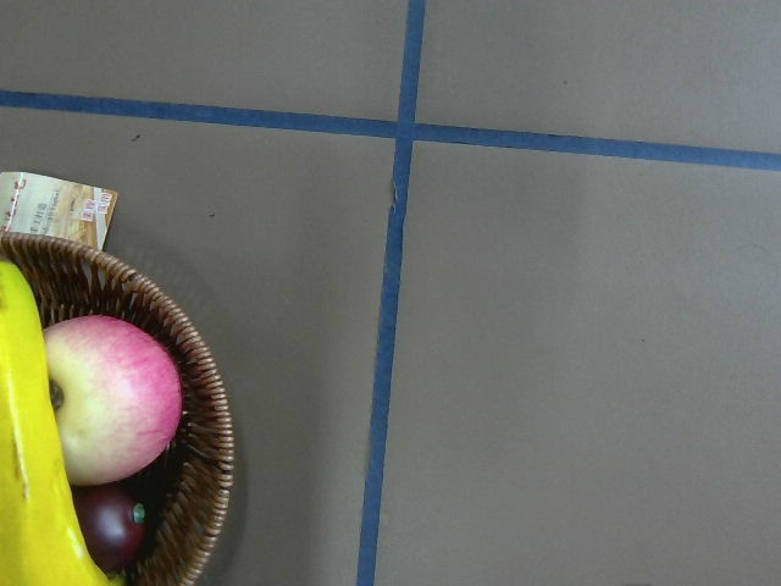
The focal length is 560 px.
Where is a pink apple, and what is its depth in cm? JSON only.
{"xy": [115, 375], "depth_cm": 26.0}
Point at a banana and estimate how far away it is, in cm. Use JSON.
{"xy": [44, 552], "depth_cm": 22.0}
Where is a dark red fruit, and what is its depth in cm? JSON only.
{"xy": [110, 513], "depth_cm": 28.3}
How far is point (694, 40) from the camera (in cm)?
34.0
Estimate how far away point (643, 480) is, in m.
0.335
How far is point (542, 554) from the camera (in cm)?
33.3
